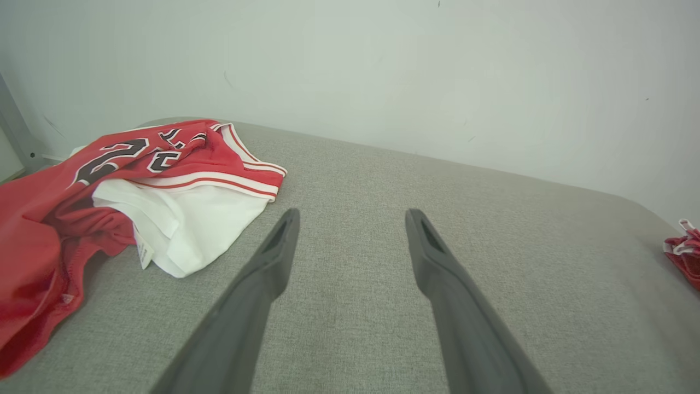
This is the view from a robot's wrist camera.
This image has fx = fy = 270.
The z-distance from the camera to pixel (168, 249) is 8 in.
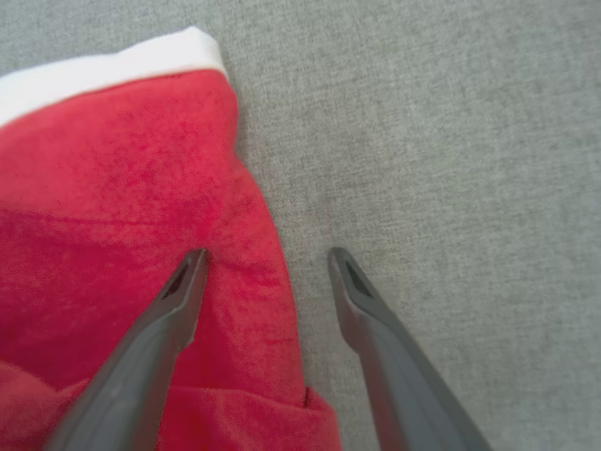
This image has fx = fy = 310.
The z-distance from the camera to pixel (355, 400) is 4 in.
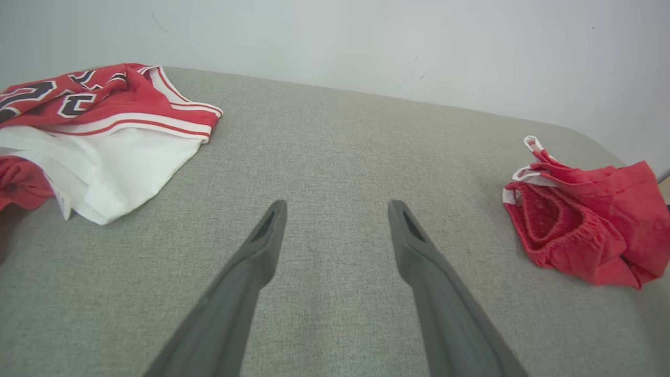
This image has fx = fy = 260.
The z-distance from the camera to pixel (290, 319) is 7 in.
